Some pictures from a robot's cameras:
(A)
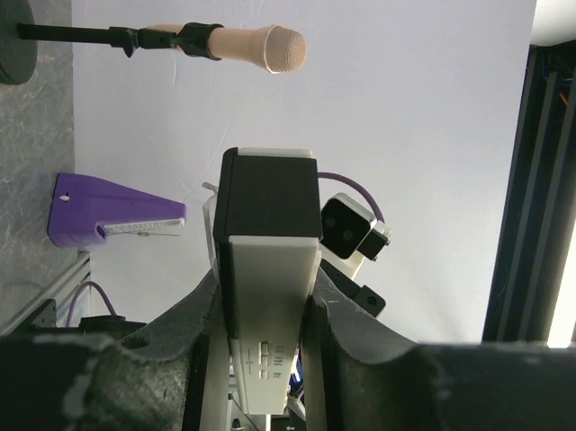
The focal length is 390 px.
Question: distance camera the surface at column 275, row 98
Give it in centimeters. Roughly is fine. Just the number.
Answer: 78

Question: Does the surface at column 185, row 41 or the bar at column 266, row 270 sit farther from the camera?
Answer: surface at column 185, row 41

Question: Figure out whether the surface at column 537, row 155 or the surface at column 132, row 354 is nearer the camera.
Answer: surface at column 132, row 354

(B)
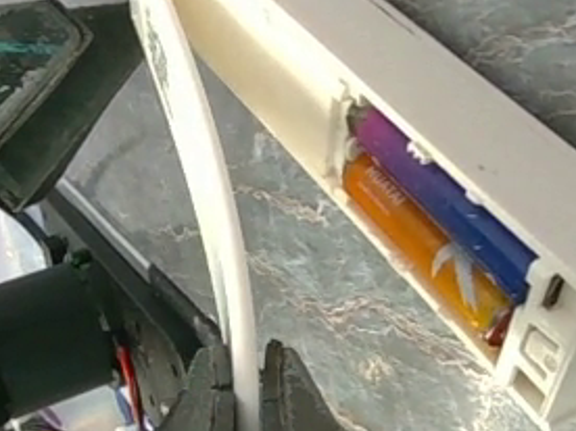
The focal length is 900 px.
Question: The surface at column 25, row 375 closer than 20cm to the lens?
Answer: no

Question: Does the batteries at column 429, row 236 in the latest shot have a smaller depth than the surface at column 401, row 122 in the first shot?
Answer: yes

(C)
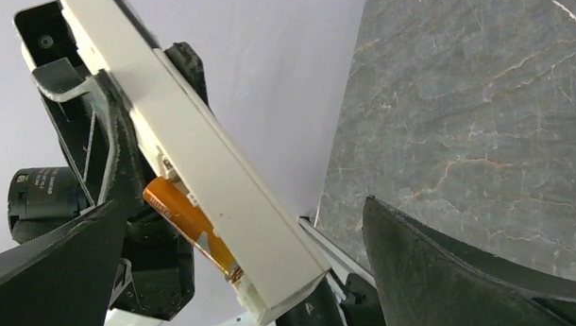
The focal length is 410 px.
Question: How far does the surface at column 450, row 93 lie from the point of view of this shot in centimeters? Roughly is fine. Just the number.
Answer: 48

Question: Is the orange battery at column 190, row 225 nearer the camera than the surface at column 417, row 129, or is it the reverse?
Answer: orange battery at column 190, row 225

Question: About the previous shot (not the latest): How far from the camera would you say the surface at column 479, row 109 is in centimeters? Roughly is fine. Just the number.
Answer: 15

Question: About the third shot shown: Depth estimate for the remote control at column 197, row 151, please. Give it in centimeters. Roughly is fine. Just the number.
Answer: 13

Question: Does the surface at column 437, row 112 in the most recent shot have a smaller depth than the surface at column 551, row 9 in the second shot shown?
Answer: no

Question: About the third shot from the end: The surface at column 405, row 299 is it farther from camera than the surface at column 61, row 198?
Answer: yes

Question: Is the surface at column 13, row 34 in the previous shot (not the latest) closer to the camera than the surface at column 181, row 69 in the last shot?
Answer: no

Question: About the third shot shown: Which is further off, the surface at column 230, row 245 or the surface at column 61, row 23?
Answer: surface at column 61, row 23

